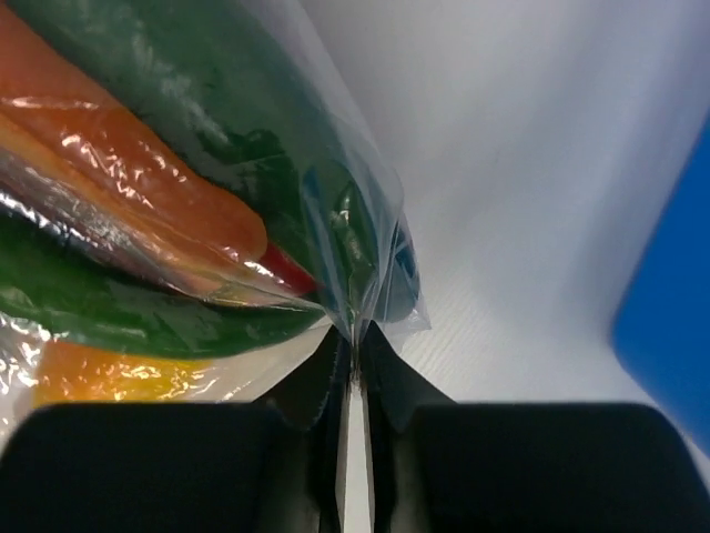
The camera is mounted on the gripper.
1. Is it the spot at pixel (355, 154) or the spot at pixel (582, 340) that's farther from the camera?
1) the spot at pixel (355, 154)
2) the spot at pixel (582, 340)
2
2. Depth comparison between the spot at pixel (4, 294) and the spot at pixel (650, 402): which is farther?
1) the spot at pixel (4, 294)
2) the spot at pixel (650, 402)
2
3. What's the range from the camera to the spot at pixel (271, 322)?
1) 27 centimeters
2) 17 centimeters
2
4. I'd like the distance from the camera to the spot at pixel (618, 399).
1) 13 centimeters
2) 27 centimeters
2
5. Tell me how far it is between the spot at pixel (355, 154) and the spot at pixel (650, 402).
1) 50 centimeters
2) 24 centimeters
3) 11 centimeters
2
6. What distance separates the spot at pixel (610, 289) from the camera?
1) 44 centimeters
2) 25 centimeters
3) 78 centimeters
2
